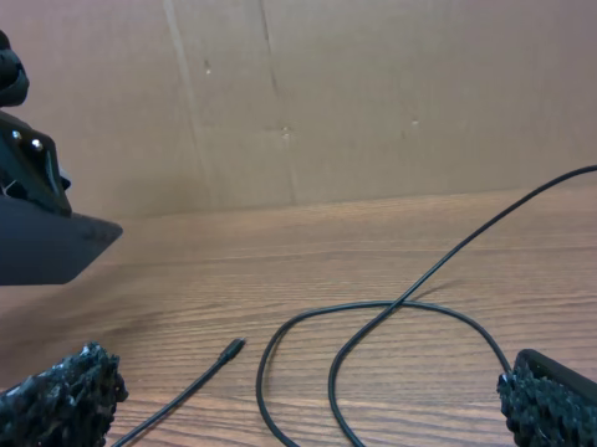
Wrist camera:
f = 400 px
(1) What is the depth value of the spot at (19, 327)? In inches, please. Format: JSON
Solution: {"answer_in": 18.7}
(2) In this picture, how far from the camera is the spot at (430, 383)? In inches, please. Format: JSON
Solution: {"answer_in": 11.8}
(3) Let me know the depth of the spot at (265, 98). In inches, please. Format: JSON
Solution: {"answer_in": 23.5}
(4) For this image, determine the depth of the spot at (162, 349). In inches, please. Format: JSON
Solution: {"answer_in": 15.5}
(5) Estimate the distance that separates the spot at (265, 98) and the spot at (297, 133). In inches, please. Format: JSON
Solution: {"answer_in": 2.7}
